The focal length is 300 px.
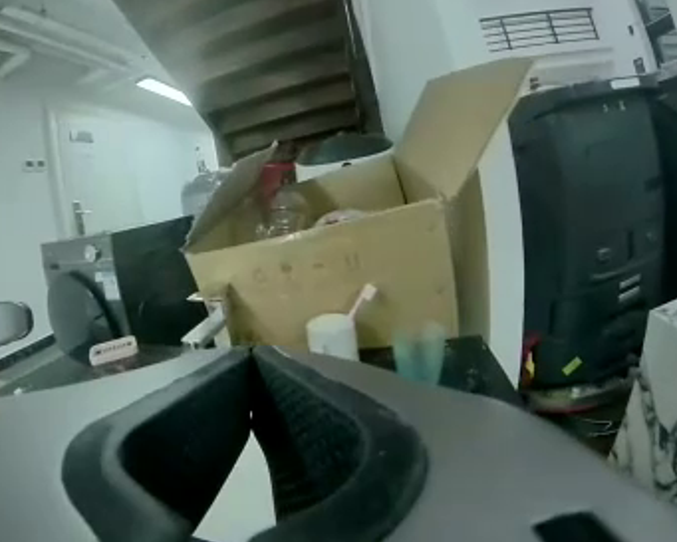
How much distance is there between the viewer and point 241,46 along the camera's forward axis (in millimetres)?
1542

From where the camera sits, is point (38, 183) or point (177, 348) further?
point (38, 183)

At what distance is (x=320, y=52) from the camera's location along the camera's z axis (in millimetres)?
1713

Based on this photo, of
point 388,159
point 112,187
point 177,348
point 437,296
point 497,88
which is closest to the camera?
point 497,88

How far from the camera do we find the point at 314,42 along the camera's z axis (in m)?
1.55

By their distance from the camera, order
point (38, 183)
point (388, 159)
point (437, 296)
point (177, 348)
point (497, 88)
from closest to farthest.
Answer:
1. point (497, 88)
2. point (437, 296)
3. point (177, 348)
4. point (388, 159)
5. point (38, 183)

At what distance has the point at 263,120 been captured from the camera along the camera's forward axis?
2.13 metres

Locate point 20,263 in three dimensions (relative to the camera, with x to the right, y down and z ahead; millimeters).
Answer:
(-2285, 95, 1461)

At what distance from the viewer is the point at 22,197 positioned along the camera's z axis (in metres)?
1.43

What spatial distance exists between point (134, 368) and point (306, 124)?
225.1cm

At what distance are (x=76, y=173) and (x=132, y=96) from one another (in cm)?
139.1

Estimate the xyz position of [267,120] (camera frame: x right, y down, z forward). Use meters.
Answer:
(-0.532, -1.192, 2.130)

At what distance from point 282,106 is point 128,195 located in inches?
77.54

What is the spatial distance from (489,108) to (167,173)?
3842 mm

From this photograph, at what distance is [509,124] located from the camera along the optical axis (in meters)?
0.84

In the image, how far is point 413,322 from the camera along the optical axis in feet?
1.96

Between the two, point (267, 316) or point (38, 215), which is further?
point (38, 215)

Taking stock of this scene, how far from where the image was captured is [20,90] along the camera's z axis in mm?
1226

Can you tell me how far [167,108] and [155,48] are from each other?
2409 mm

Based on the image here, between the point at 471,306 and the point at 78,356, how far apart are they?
113.4cm

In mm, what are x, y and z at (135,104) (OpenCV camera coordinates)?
(-2362, -1935, 2638)

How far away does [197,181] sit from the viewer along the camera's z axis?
166.8cm

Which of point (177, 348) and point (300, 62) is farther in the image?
point (300, 62)
